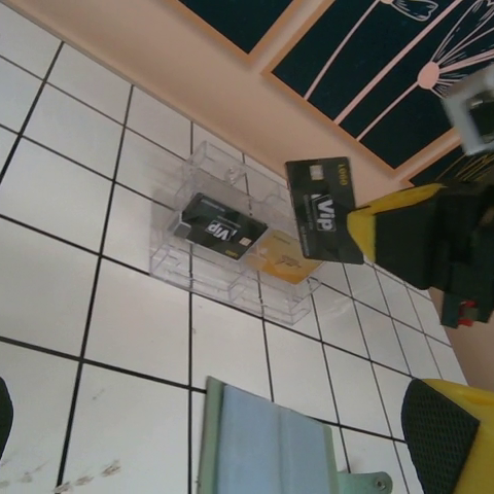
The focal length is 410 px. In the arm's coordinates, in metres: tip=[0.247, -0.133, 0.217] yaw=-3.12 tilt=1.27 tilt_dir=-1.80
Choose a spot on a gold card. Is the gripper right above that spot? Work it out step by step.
Gold card: pixel (287, 268)
Where the gripper would land: left of the picture
Error right in the picture ~ 0.240 m
Error up in the picture ~ 0.253 m
Picture right, in the arm's axes = (cos(yaw), sin(yaw)) = (cos(-3.12), sin(-3.12)) = (-1.000, -0.022)
Picture up, in the arm's axes = (-sin(yaw), cos(yaw)) = (0.022, -1.000)
Move = error right * picture right + error up * picture up = 0.240 * (-1.000, -0.022) + 0.253 * (0.022, -1.000) = (-0.234, -0.258) m
Goal = tip + move = (0.247, -0.133) + (-0.234, -0.258) = (0.013, -0.391) m
Length of the move = sqrt((-0.234)**2 + (-0.258)**2) = 0.348 m
Lined up (within 0.02 m)? 0.348 >= 0.02, so no
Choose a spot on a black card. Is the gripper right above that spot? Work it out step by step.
Black card: pixel (223, 224)
Where the gripper would land: left of the picture
Error right in the picture ~ 0.134 m
Error up in the picture ~ 0.248 m
Picture right, in the arm's axes = (cos(yaw), sin(yaw)) = (cos(-3.12), sin(-3.12)) = (-1.000, -0.022)
Picture up, in the arm's axes = (-sin(yaw), cos(yaw)) = (0.022, -1.000)
Move = error right * picture right + error up * picture up = 0.134 * (-1.000, -0.022) + 0.248 * (0.022, -1.000) = (-0.129, -0.251) m
Goal = tip + move = (0.247, -0.133) + (-0.129, -0.251) = (0.118, -0.384) m
Length of the move = sqrt((-0.129)**2 + (-0.251)**2) = 0.282 m
Lined up (within 0.02 m)? 0.282 >= 0.02, so no
